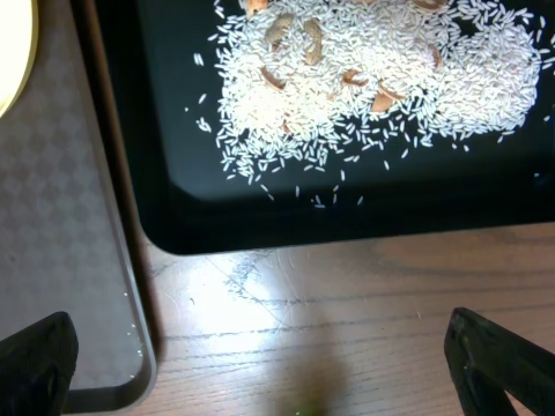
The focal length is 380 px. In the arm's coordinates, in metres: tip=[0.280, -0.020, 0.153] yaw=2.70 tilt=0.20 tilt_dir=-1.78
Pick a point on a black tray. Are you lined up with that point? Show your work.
Black tray: pixel (548, 177)
Where the gripper would land: (265, 201)
Error right in the image ≈ 0.181 m
Error up in the image ≈ 0.020 m
Image right, in the arm's axes = (cos(yaw), sin(yaw)) = (cos(2.70), sin(2.70)) = (-0.904, 0.427)
Image up, in the arm's axes = (-sin(yaw), cos(yaw)) = (-0.427, -0.904)
Move = error right * image right + error up * image up = 0.181 * (-0.904, 0.427) + 0.020 * (-0.427, -0.904) = (-0.172, 0.059) m
Target = tip + move = (0.280, -0.020) + (-0.172, 0.059) = (0.108, 0.039) m
Length of the move = sqrt((-0.172)^2 + 0.059^2) = 0.182 m
Lined up (within 0.02 m)? 0.182 >= 0.02, so no
